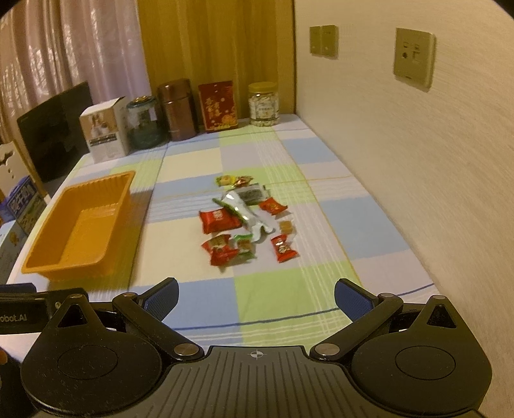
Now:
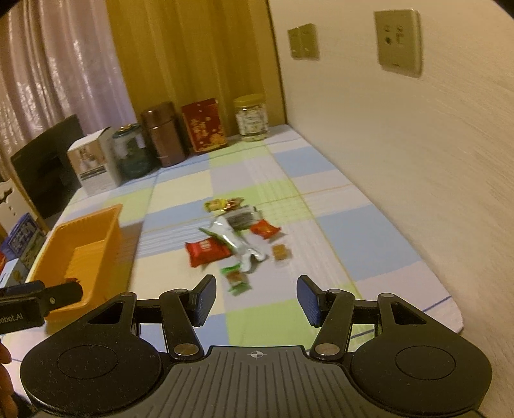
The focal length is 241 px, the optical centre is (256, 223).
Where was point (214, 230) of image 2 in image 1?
[227, 202]
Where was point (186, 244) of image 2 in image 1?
[200, 213]
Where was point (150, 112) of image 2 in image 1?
[167, 86]
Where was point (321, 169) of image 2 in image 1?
[325, 159]
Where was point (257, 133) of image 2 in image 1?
[267, 119]
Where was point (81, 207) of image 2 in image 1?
[87, 172]
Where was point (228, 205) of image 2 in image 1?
[238, 181]
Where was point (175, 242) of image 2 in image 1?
[187, 211]
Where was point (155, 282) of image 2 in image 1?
[165, 246]
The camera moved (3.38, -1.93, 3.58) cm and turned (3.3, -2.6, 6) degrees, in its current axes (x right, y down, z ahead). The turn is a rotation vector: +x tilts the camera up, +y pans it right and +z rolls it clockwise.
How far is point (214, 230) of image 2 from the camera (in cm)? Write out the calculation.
Match in image 1: (227, 202)
Lens distortion: small
Without the rotation = (227, 202) rotated by (-3.3, 2.6, -6) degrees = (237, 219)
Disparity in x = 237 - 214 = 23 px
Pixels from centre = 237 - 256 = -19 px
Depth = (focal length · move right - pixels from centre · move ahead) / disparity = (241 · 3.38 - (-19) · 3.58) / 23 = (814.58 - (-68.02)) / 23 = 882.6 / 23 = 38.4 cm
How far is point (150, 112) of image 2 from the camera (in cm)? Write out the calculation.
Match in image 1: (167, 86)
Lens distortion: too large to triangulate
Depth ≈ 61.2 cm
